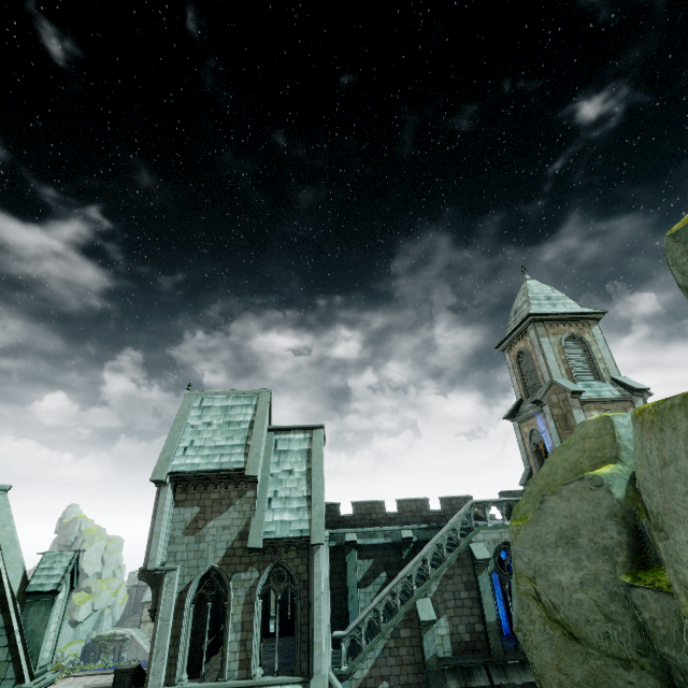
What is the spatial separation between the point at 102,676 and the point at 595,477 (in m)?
51.5

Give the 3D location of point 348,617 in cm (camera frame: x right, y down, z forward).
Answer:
(26, 1463, 1839)

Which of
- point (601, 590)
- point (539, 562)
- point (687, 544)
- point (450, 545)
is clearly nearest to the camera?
point (687, 544)

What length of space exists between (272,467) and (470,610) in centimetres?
1236

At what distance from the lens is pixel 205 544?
17.2 meters

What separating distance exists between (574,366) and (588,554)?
19.3 m

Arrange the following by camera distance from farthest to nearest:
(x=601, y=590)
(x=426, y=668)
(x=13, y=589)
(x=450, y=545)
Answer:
(x=450, y=545)
(x=426, y=668)
(x=13, y=589)
(x=601, y=590)

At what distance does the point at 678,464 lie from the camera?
126 inches

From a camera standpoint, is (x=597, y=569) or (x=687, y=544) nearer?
(x=687, y=544)

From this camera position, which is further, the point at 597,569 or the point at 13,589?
the point at 13,589

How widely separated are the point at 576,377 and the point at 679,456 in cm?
2366

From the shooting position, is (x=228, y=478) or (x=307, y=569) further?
(x=228, y=478)

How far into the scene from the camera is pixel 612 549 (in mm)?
7305

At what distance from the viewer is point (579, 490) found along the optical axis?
27.1 feet

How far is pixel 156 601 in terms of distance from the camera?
52.5 ft

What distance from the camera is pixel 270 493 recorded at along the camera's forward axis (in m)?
18.8

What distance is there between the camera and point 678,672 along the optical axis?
18.4 ft

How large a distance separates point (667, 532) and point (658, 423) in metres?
1.09

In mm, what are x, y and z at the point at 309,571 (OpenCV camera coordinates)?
(-1698, 11050, 16719)

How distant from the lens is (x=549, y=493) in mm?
8875

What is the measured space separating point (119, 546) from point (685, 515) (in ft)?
299

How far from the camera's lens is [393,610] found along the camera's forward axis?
56.2ft

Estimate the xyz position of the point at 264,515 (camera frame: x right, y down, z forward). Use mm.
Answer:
(-4091, 8878, 17812)
